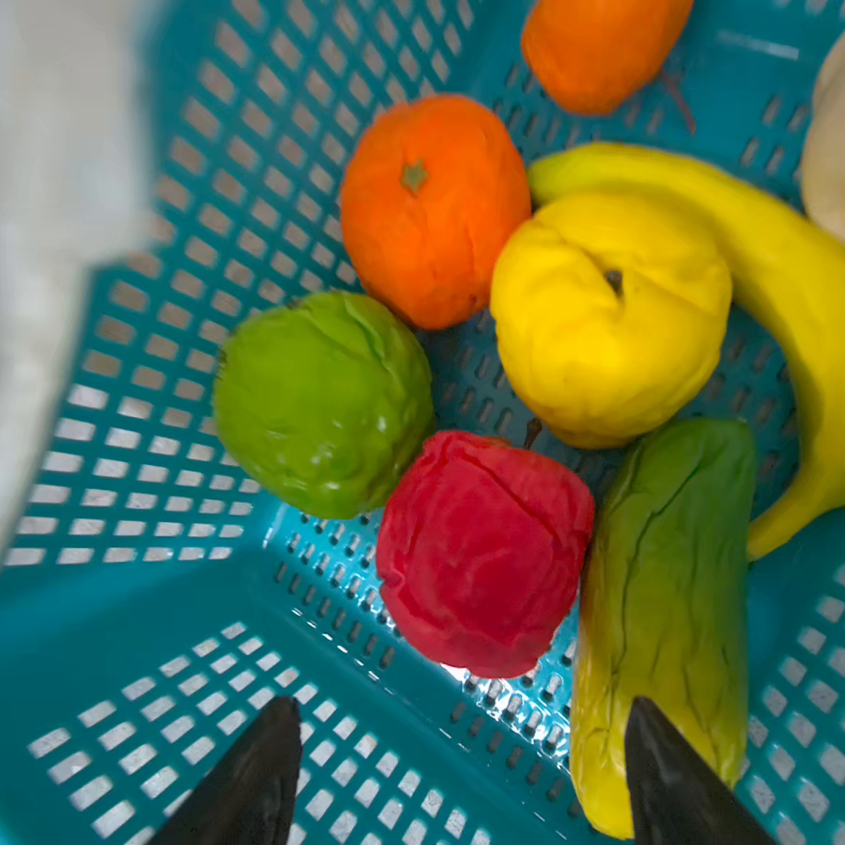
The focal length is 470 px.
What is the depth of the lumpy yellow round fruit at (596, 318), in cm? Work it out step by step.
Physical size ~ 6.6 cm
Opposite edges: (490, 301), (723, 340)
Size in pixels = sqrt((723 - 490)**2 + (340 - 301)**2) = 236 px
Depth = focal length * physical size / size in pixels = 470 * 6.6 / 236 = 13.1 cm
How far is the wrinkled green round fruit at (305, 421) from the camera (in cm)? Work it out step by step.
Physical size ~ 6.8 cm
Opposite edges: (262, 486), (383, 306)
Size in pixels = sqrt((383 - 262)**2 + (486 - 306)**2) = 217 px
Depth = focal length * physical size / size in pixels = 470 * 6.8 / 217 = 14.7 cm
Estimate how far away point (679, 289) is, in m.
0.124
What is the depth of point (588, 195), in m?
0.136
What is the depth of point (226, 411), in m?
0.151
